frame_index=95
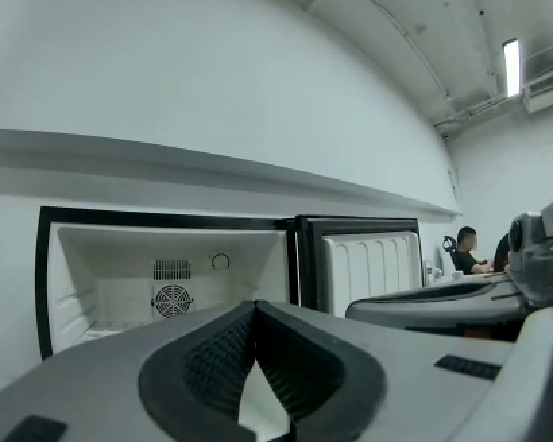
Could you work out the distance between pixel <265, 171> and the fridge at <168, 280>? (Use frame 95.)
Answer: 50.2 cm
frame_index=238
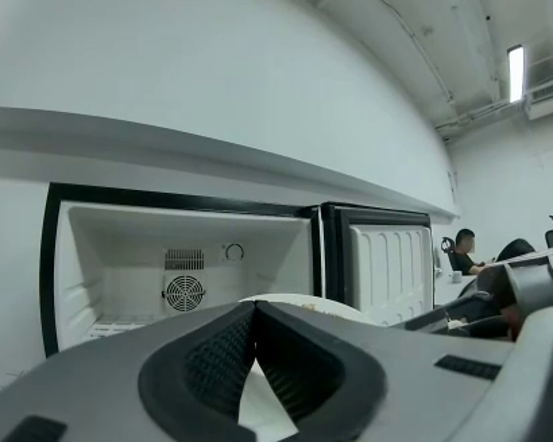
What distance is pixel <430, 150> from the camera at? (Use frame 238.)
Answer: 224.9 cm
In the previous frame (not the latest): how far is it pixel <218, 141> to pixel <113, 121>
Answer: 30.5 cm
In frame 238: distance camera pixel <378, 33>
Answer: 144.5 cm
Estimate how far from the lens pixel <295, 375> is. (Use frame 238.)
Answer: 8.0 cm
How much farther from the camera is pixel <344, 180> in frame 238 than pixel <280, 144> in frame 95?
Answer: 23.2 cm
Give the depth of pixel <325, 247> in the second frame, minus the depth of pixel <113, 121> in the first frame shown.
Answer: -6.8 cm
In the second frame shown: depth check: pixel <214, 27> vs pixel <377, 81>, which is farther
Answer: Pixel <377, 81>
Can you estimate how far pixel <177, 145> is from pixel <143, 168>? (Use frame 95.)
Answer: 17.2 cm
